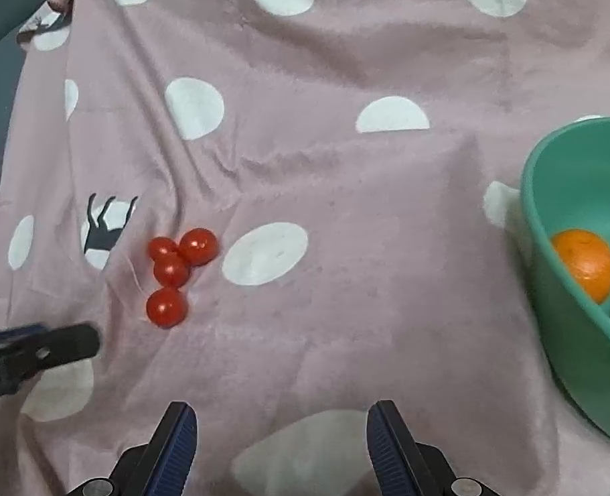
From the camera, how far is the bowl near <589, 354> (cm)? Format: JSON
Answer: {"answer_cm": 11.9}
Which one is more in the foreground, point <411, 396> or point <333, 17>? Format: JSON
Answer: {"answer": "point <411, 396>"}
depth check: point <230, 373> beyond point <605, 94>? Format: JSON
Answer: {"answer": false}
what is distance of point <55, 460> to the camera
I need it in cm. Format: JSON
Answer: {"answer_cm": 17.8}
Camera-to-point <444, 117> range (cm)? Format: JSON
Answer: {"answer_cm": 36.9}
Distance of point <251, 383> from the lens (cm)? Format: JSON
Answer: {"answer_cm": 22.1}
